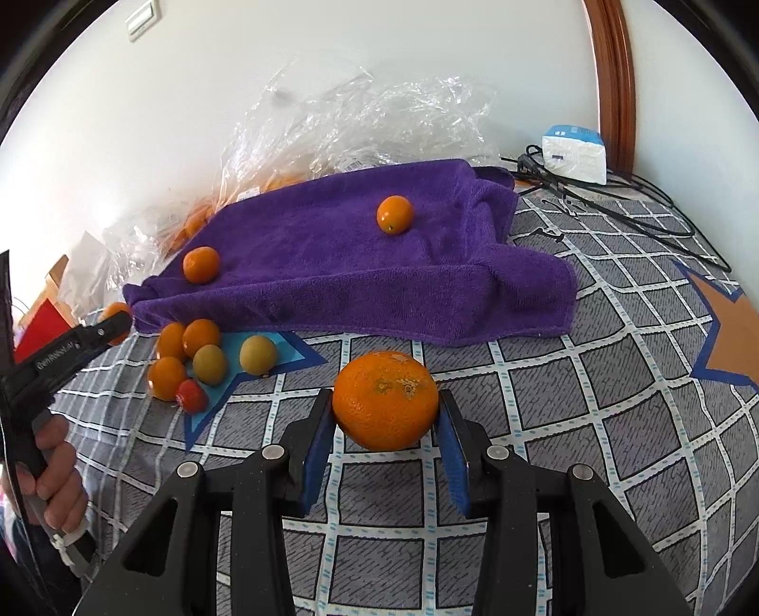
(1) Do you know how wide the big orange at (x=385, y=394) is in centimeters? A rough figure will do.
Solution: around 4cm
(2) Which would the camera see as farther away: the big orange at (x=385, y=394) or the purple towel at (x=307, y=255)?
Solution: the purple towel
(3) Tell me the distance between the camera and the small oval orange fruit at (x=201, y=264). Measure in centimeters. A rough figure will do.
Solution: around 25cm
